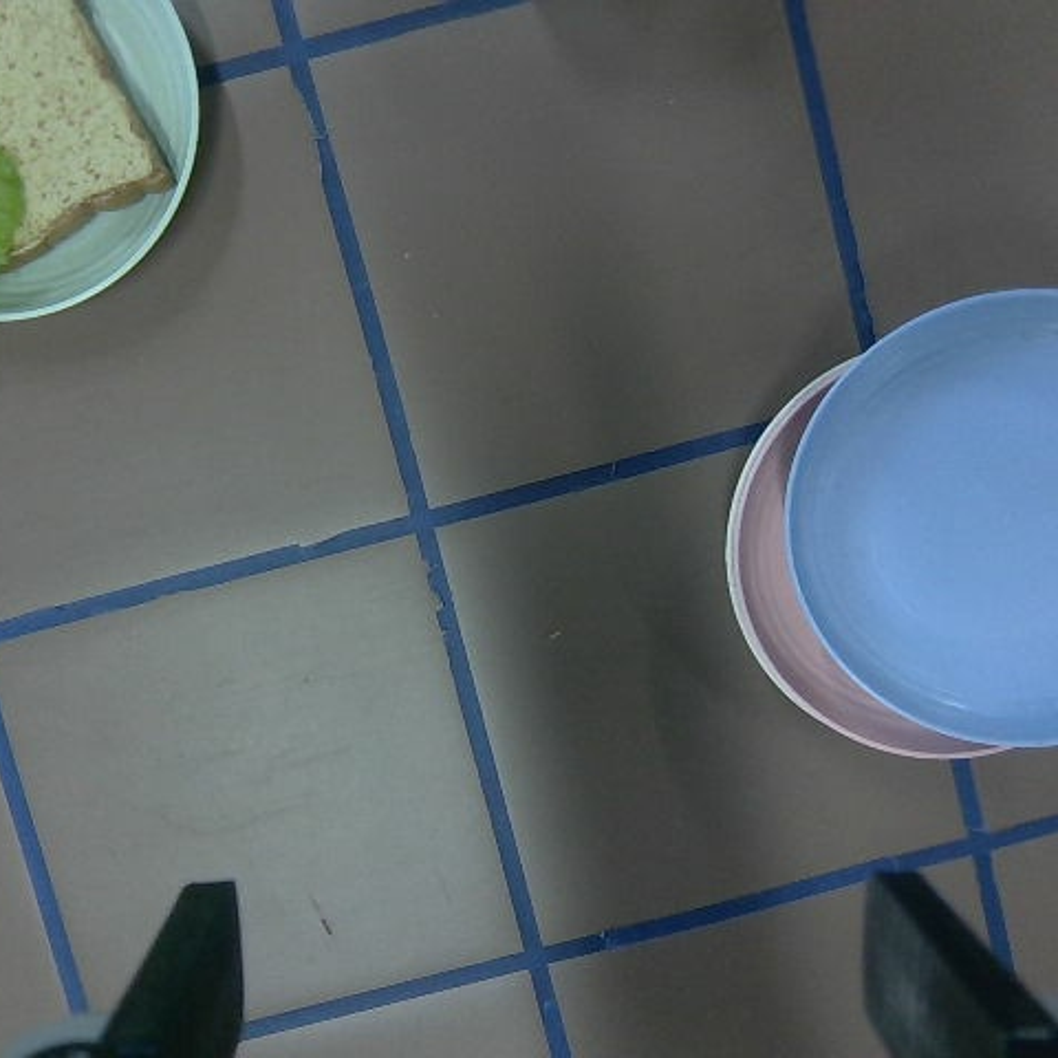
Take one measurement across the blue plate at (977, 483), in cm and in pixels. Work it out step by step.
True span ~ 20.8 cm
Edge pixels: (976, 298), (976, 739)
Apparent span = 739 - 298 = 441 px
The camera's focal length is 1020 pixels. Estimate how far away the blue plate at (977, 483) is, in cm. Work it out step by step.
Depth = focal length * true span / apparent span = 1020 * 20.8 / 441 = 48.1 cm
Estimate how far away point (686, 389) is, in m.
0.521
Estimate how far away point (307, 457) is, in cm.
52.2
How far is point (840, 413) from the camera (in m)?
0.480
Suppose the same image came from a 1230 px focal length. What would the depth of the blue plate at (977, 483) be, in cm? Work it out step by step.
Depth = focal length * true span / apparent span = 1230 * 20.8 / 441 = 58.0 cm
